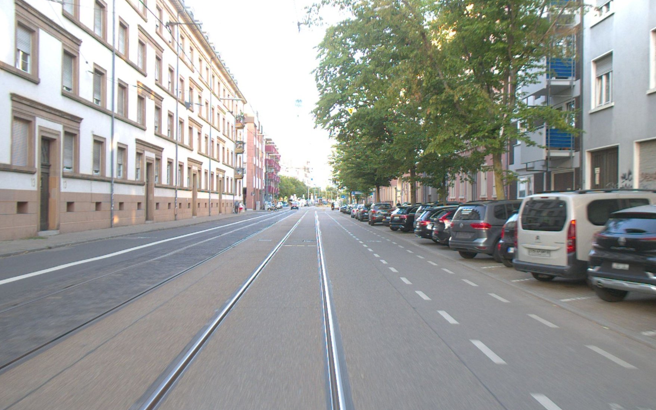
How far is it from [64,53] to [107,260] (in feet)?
43.7

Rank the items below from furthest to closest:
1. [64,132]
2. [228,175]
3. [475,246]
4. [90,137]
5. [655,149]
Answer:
[228,175] → [90,137] → [64,132] → [655,149] → [475,246]

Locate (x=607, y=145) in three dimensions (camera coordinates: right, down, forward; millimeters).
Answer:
(10530, -2126, 22762)

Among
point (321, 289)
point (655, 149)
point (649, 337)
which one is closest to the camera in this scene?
point (649, 337)

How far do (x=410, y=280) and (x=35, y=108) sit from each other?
16.8 m

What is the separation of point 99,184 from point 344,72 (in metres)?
17.1

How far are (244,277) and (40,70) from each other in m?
15.5

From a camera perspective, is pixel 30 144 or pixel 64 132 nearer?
pixel 30 144

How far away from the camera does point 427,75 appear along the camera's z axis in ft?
63.1

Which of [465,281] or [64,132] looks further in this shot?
[64,132]

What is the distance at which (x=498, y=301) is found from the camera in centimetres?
978

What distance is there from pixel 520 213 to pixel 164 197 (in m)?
32.7

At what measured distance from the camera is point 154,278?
38.1 feet

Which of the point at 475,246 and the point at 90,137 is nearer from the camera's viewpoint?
the point at 475,246

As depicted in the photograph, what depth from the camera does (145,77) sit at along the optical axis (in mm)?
36617

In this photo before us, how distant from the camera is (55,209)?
24.3m

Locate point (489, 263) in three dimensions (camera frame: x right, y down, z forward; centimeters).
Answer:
(413, 142, 1547)

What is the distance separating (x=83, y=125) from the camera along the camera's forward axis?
26.9 m

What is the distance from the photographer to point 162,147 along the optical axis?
40285mm

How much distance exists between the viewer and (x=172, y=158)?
1722 inches

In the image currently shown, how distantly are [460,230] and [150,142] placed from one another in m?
26.0

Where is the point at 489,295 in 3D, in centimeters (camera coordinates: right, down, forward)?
(280, 149, 1047)

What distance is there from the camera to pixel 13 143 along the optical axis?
2073cm
